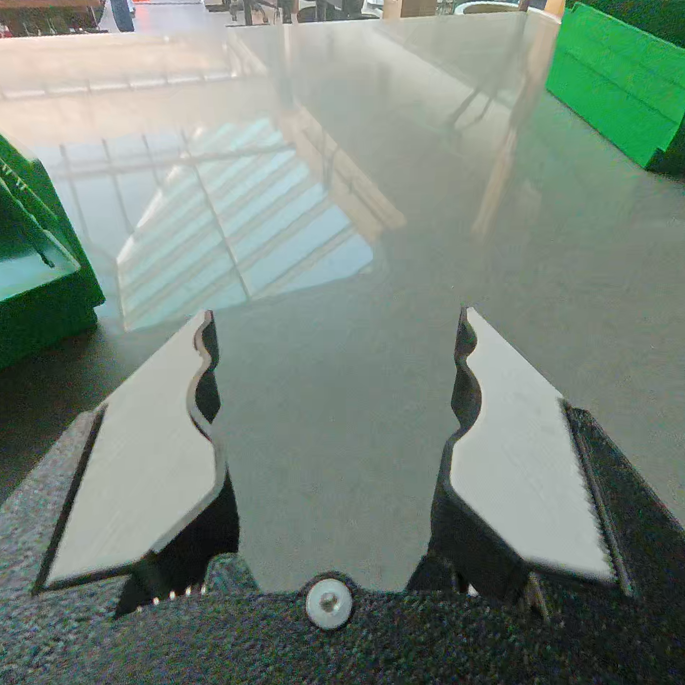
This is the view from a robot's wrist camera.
> dist the surface at (439, 208) to the surface at (272, 113), in inches? Format: JSON
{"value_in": 10.9}
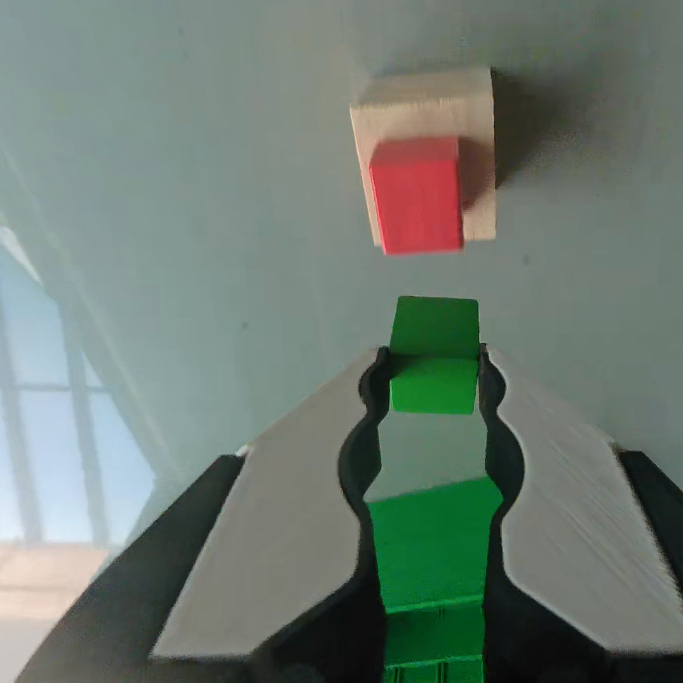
> dist the surface at (170, 530) to the surface at (263, 6), in inches? Format: JSON
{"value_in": 8.5}
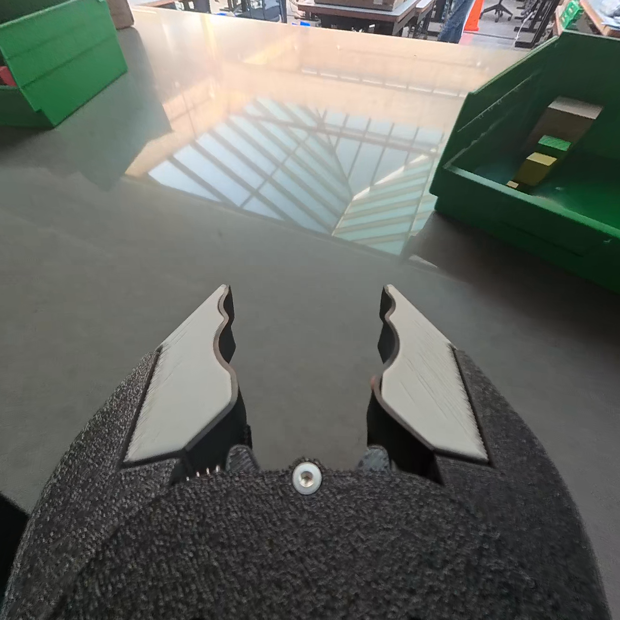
> dist the surface at (50, 152) to the surface at (315, 4), in inches? Format: JSON
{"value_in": 101.0}
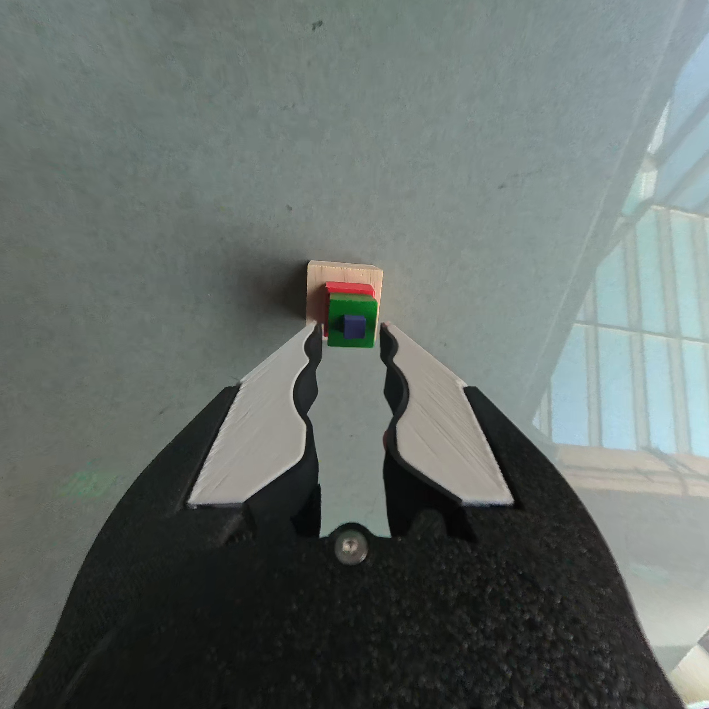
> dist the surface at (266, 361) to the surface at (311, 4), in inches? Format: JSON
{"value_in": 9.2}
